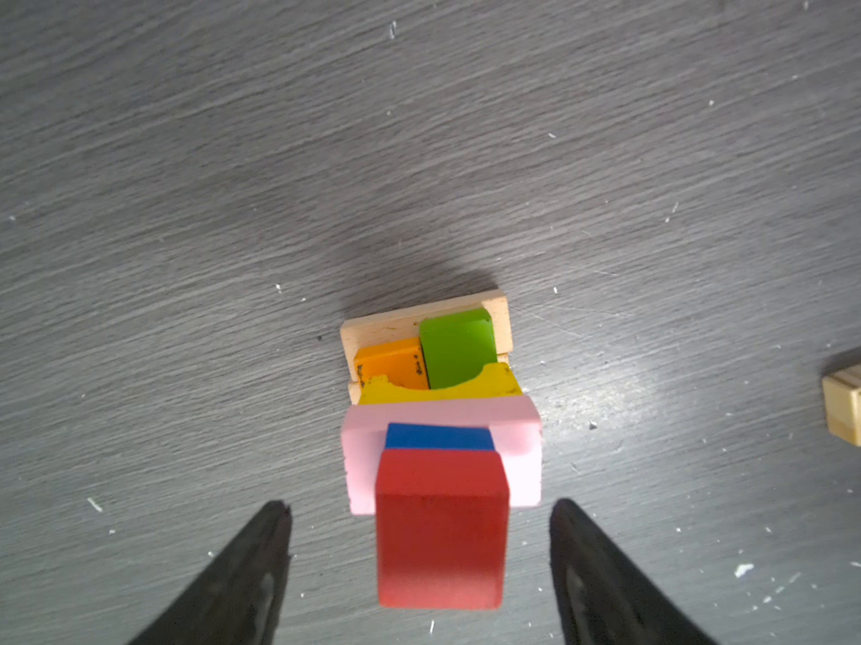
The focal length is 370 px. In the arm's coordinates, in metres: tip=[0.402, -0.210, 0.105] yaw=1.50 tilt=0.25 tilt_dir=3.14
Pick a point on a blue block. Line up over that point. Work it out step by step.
Blue block: at (439, 437)
Spot straight below the gripper: (410, 528)
Offset right in the image ~ 0.008 m
Offset up in the image ~ 0.018 m
Image right, in the arm's axes = (cos(yaw), sin(yaw)) = (cos(1.50), sin(1.50)) = (0.071, 0.997)
Image up, in the arm's axes = (-sin(yaw), cos(yaw)) = (-0.997, 0.071)
Move = offset right * image right + offset up * image up = 0.008 * (0.071, 0.997) + 0.018 * (-0.997, 0.071) = (-0.017, 0.009) m
New position = tip + move = (0.402, -0.210) + (-0.017, 0.009) = (0.385, -0.201) m
Distance to move = sqrt((-0.017)**2 + 0.009**2) = 0.019 m
Lined up before moving (within 0.02 m)? 0.019 < 0.02, so yes
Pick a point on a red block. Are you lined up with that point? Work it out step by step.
Red block: at (440, 529)
Spot straight below the gripper: (410, 528)
Offset right in the image ~ 0.006 m
Offset up in the image ~ 0.008 m
Image right, in the arm's axes = (cos(yaw), sin(yaw)) = (cos(1.50), sin(1.50)) = (0.071, 0.997)
Image up, in the arm's axes = (-sin(yaw), cos(yaw)) = (-0.997, 0.071)
Move = offset right * image right + offset up * image up = 0.006 * (0.071, 0.997) + 0.008 * (-0.997, 0.071) = (-0.008, 0.007) m
New position = tip + move = (0.402, -0.210) + (-0.008, 0.007) = (0.394, -0.203) m
Distance to move = sqrt((-0.008)**2 + 0.007**2) = 0.011 m
Lined up (within 0.02 m)? 0.011 < 0.02, so yes
